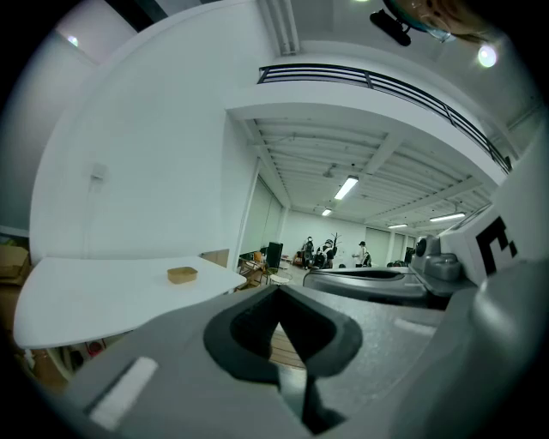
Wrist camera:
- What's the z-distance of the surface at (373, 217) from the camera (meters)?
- Around 3.779m.
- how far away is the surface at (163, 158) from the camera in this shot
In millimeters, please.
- Looks like 708mm.
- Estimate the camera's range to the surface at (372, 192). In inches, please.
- 101.4in or so.
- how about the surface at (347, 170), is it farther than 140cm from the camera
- Yes
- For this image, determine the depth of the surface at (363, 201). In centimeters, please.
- Around 318.9cm.
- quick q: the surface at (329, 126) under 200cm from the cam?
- Yes
